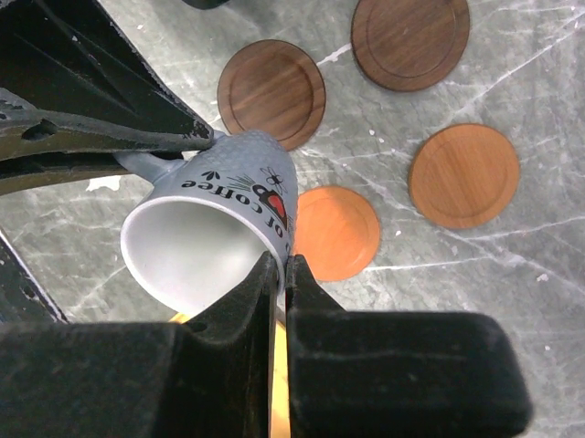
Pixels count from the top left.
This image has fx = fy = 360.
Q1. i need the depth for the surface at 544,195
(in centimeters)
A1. 30.8

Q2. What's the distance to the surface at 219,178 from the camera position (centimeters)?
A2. 13.8

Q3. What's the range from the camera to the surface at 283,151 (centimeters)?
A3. 18.8

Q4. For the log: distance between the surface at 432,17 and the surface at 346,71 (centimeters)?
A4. 7.4

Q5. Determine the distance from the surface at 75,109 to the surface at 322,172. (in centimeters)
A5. 22.6

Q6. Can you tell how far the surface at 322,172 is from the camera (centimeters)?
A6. 31.5

